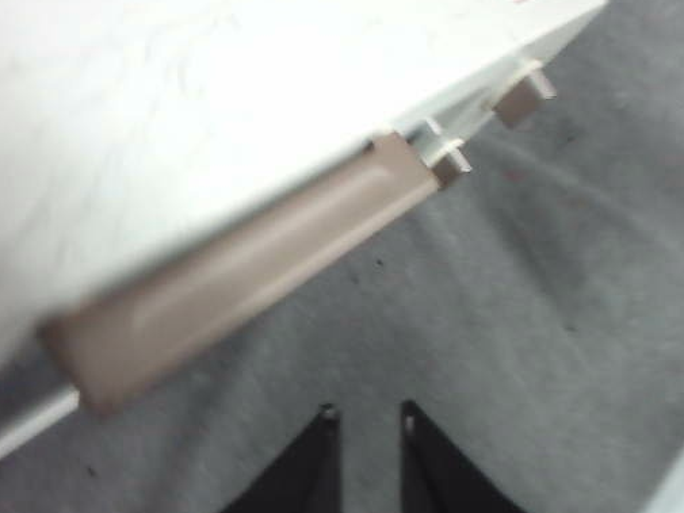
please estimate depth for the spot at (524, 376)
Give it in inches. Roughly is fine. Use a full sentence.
Along the camera's viewing axis, the spot at (524, 376) is 17 in out.
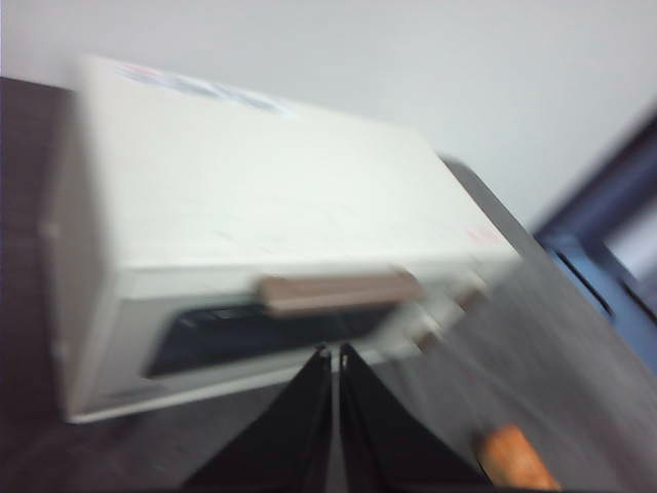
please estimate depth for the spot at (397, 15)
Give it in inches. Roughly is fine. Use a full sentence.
Along the camera's viewing axis, the spot at (397, 15) is 30 in out.
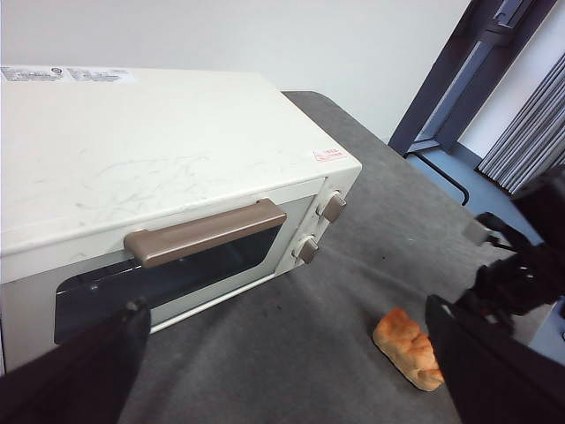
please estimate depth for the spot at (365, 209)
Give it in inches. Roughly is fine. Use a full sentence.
Along the camera's viewing axis, the spot at (365, 209) is 31 in out.
